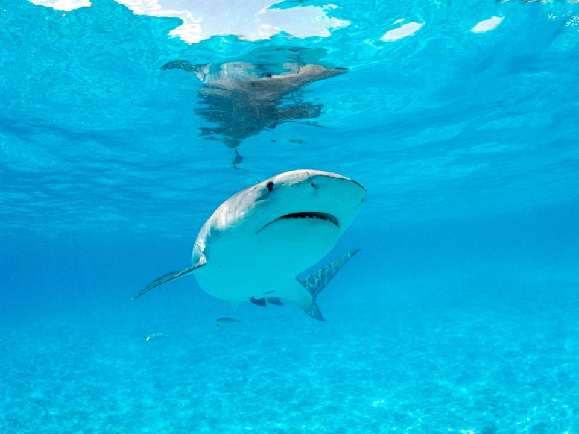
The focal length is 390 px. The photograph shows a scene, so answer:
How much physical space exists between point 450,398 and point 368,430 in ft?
9.65

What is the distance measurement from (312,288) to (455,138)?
15558mm

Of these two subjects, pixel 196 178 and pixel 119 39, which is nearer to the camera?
pixel 119 39

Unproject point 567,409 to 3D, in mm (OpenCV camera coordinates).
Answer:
(6789, 4710, 9555)

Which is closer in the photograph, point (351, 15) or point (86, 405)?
point (351, 15)

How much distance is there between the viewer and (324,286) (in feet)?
24.9

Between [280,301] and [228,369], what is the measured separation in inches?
399

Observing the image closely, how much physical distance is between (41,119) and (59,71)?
153 inches

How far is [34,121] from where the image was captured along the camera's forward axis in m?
13.7

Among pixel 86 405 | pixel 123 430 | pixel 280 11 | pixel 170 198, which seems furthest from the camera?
pixel 170 198

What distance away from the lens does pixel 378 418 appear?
10.4m

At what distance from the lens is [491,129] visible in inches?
746

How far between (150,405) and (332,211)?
39.0ft

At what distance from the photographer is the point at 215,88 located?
11.5m

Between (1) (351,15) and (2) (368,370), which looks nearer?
(1) (351,15)

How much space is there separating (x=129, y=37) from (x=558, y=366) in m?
16.0

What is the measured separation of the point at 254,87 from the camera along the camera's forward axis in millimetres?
11430

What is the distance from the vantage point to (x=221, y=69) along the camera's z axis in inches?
410

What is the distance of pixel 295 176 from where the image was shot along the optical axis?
2947 mm

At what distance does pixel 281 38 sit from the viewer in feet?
30.2

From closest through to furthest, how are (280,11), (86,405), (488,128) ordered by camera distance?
1. (280,11)
2. (86,405)
3. (488,128)

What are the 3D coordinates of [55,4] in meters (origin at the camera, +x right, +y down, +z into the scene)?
(-4.80, -4.35, 8.00)

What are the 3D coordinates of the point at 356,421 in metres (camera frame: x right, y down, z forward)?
(1.76, 5.39, 10.33)
